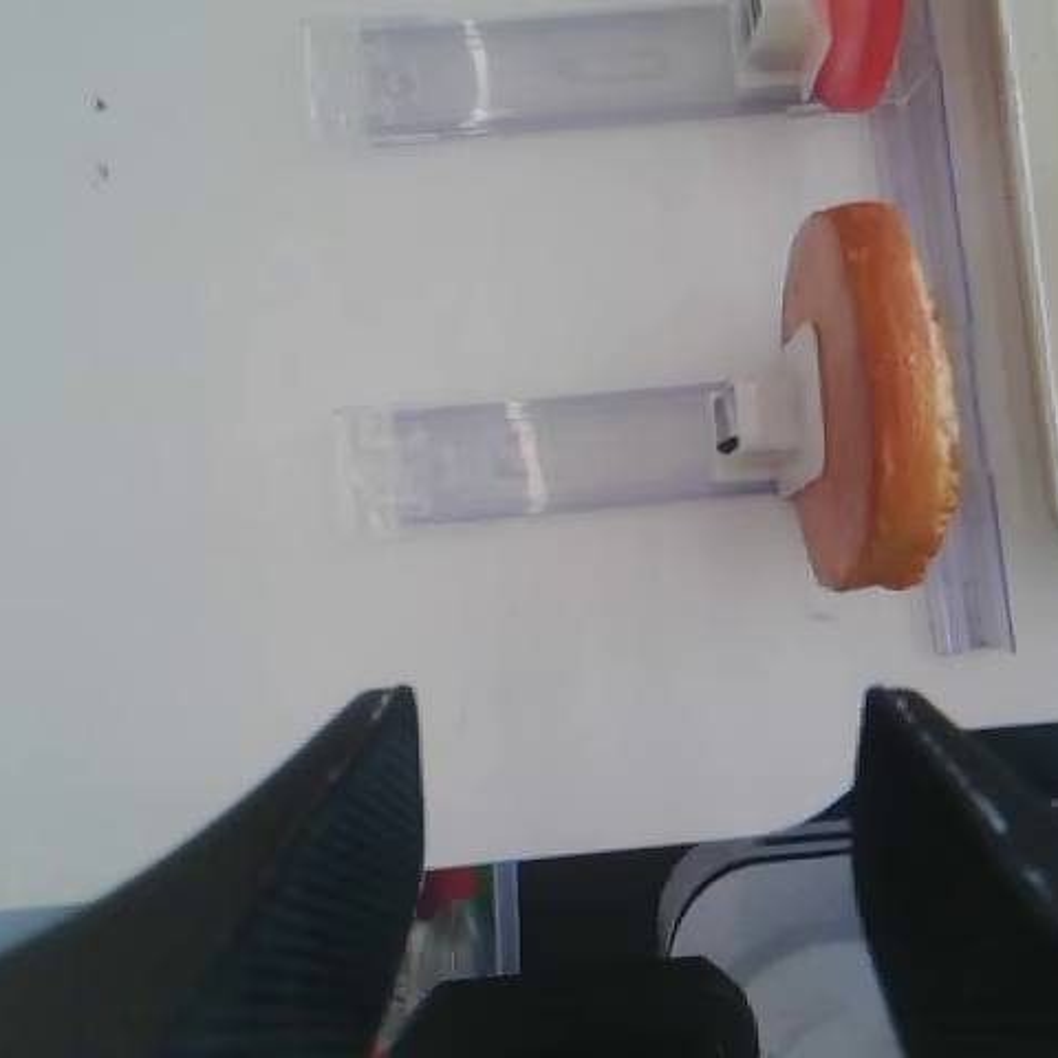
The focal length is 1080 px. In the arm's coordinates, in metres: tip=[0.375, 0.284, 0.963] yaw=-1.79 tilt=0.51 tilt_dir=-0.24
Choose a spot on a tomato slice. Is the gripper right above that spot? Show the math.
Tomato slice: pixel (851, 71)
Spot straight below the gripper: (622, 670)
Error right in the image ≈ 0.059 m
Error up in the image ≈ 0.154 m
Image right, in the arm's axes = (cos(yaw), sin(yaw)) = (cos(-1.79), sin(-1.79)) = (-0.217, -0.976)
Image up, in the arm's axes = (-sin(yaw), cos(yaw)) = (0.976, -0.217)
Move = error right × image right + error up × image up = 0.059 × (-0.217, -0.976) + 0.154 × (0.976, -0.217) = (0.138, -0.091) m
Target = tip + move = (0.375, 0.284) + (0.138, -0.091) = (0.513, 0.193) m
Length of the move = √(0.138² + (-0.091)²) = 0.165 m
Lined up (within 0.02 m)? 0.165 ≥ 0.02, so no
